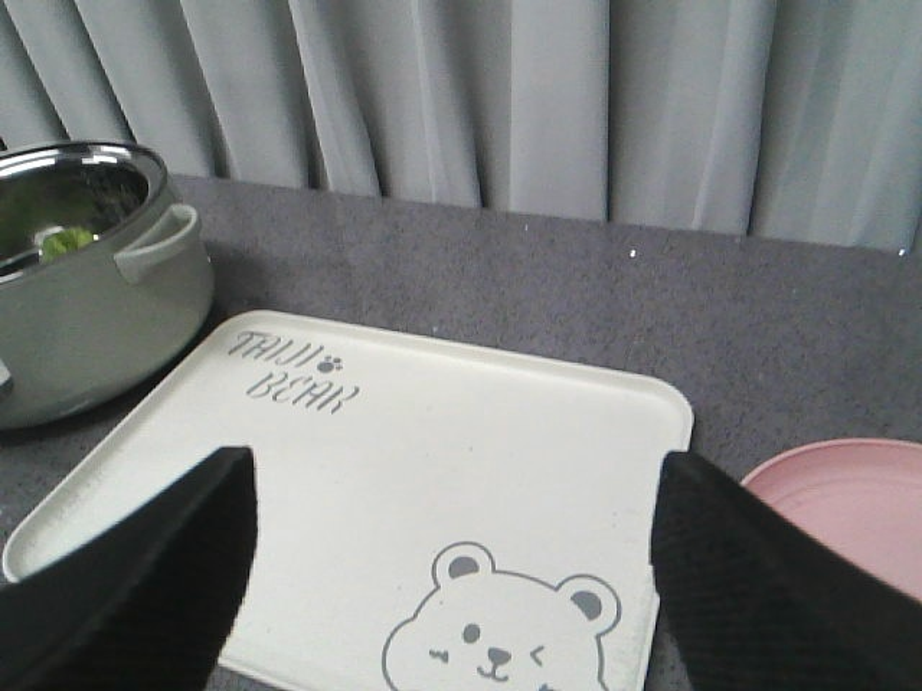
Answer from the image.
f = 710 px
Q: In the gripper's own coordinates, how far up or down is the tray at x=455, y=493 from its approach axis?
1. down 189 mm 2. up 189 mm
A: 1.
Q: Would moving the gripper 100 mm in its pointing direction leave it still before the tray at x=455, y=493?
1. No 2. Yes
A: 2.
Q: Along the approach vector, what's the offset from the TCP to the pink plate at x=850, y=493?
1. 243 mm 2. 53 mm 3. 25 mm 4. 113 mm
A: 1.
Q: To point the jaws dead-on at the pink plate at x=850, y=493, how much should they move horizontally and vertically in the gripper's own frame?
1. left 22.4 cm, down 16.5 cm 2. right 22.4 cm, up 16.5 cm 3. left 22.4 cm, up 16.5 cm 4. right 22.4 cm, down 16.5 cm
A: 4.
